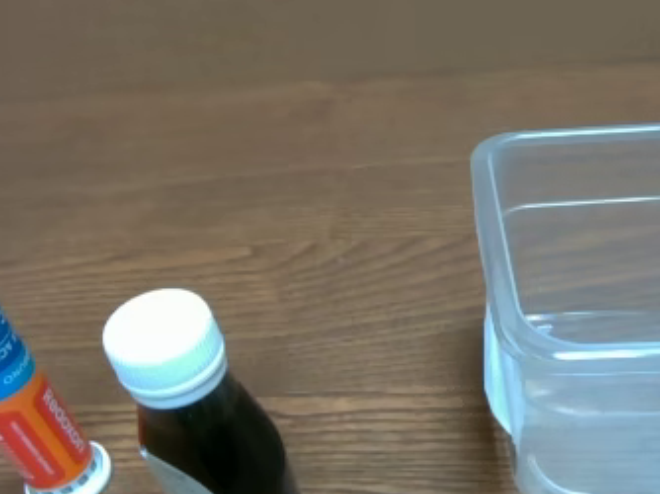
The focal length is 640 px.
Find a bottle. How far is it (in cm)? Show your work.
Position in the image: (210, 441)
Opposite edges: (151, 466), (258, 407)
Span in the image = √((258 - 151)² + (466 - 407)²) = 122 px
Actual span ≈ 3.8 cm
Distance = focal length · actual span / span in the image = 640 · 3.8 / 122 = 19.9 cm
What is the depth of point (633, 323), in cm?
32.3
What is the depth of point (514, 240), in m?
0.295
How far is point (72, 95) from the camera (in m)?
0.574
